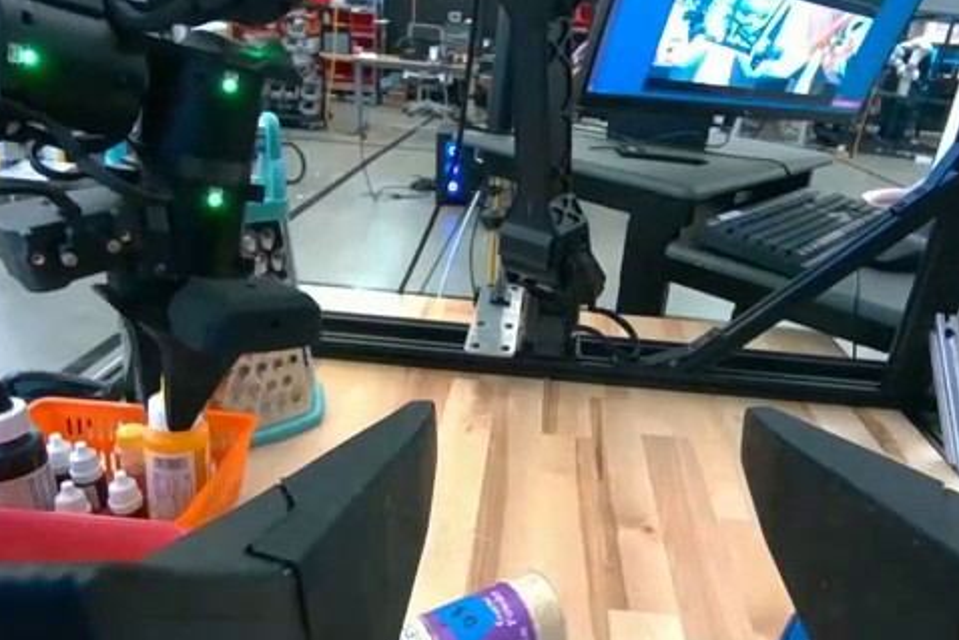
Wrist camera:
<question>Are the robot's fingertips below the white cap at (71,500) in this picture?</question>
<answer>no</answer>
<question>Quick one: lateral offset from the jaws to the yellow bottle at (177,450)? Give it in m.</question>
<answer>0.220 left</answer>
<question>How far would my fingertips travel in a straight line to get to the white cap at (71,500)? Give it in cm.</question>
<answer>39.4</answer>
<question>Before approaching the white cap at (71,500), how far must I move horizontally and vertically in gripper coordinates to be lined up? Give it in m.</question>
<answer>0.280 left and 0.173 down</answer>
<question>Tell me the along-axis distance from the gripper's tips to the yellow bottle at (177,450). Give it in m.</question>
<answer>0.232</answer>
